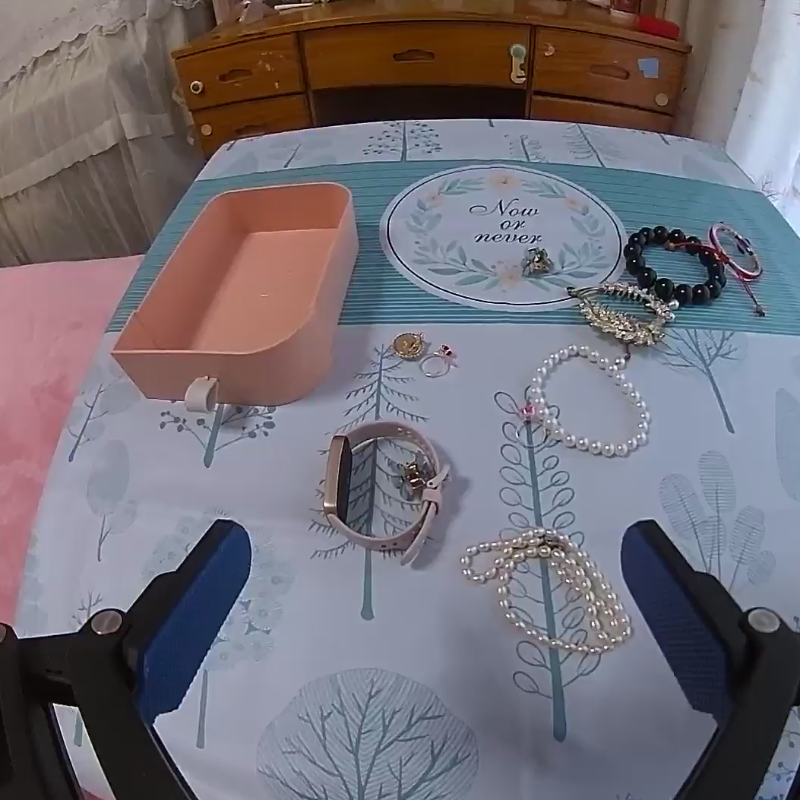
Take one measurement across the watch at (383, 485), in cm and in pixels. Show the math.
Physical size ~ 5.9 cm
Endpoints: (328, 461), (439, 509)
Size in pixels = sqrt((439 - 328)**2 + (509 - 461)**2) = 121 px
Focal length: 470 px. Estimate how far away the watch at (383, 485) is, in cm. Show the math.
Depth = focal length * physical size / size in pixels = 470 * 5.9 / 121 = 22.9 cm
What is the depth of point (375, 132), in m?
0.489
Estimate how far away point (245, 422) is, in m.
0.267
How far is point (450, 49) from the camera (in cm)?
81.0
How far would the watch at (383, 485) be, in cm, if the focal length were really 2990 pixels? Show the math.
Depth = focal length * physical size / size in pixels = 2990 * 5.9 / 121 = 145.8 cm
